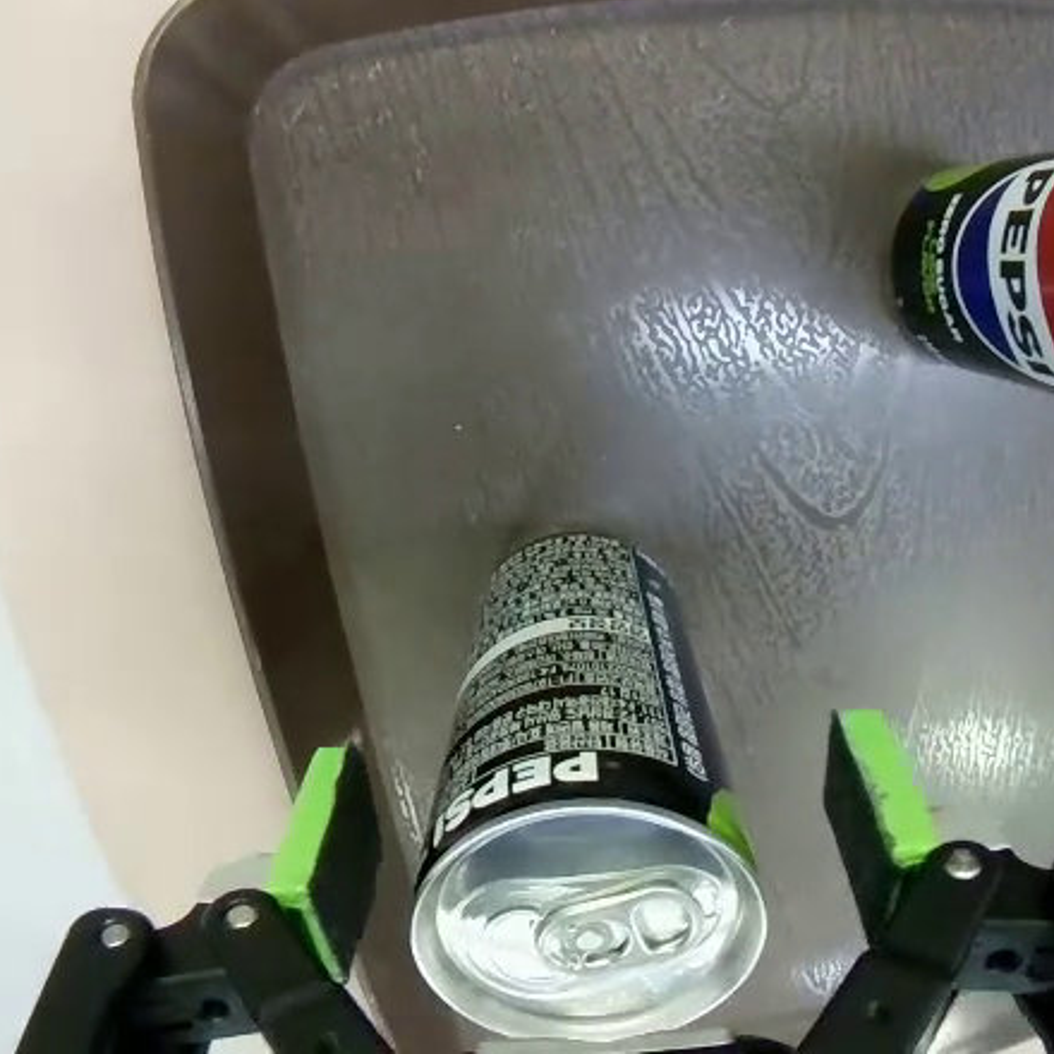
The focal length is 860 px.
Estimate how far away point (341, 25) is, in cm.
17.6
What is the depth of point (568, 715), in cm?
13.2
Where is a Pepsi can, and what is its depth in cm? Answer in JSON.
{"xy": [576, 806], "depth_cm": 11.1}
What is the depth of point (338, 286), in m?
0.20
